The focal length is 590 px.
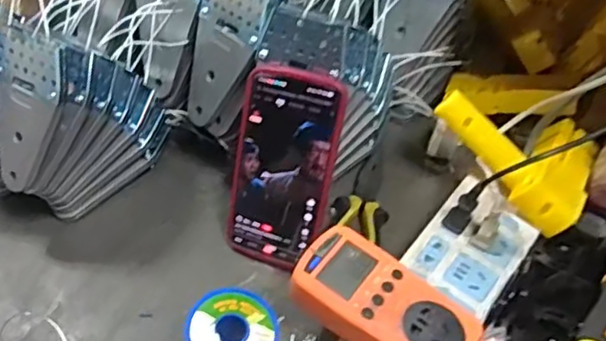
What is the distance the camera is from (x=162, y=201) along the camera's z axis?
1.856ft

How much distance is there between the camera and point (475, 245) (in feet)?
1.724

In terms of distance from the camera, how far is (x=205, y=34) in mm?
517

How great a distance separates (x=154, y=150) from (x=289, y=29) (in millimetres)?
190

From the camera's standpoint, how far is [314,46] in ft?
1.553

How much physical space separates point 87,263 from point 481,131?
368mm

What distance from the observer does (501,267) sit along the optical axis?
0.517 m

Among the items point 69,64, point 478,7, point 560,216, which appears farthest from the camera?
point 478,7

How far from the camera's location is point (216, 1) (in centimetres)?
50.5

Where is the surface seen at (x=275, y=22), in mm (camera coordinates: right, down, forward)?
(-24, -118, 476)

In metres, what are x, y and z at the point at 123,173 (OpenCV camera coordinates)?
(-0.175, 0.003, 0.555)

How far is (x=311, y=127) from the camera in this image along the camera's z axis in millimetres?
479

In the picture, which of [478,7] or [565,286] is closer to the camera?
[565,286]

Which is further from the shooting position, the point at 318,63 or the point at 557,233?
the point at 557,233

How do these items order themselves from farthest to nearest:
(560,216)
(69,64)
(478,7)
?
(478,7) > (560,216) > (69,64)

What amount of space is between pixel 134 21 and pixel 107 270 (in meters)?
0.227

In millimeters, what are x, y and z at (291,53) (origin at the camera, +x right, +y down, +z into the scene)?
(-11, -94, 478)

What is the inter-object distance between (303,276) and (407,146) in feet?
0.829

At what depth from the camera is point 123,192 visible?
0.562 meters

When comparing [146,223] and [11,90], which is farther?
[146,223]

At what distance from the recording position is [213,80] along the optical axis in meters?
0.523

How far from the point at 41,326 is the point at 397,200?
0.347 meters

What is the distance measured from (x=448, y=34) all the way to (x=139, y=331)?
411mm
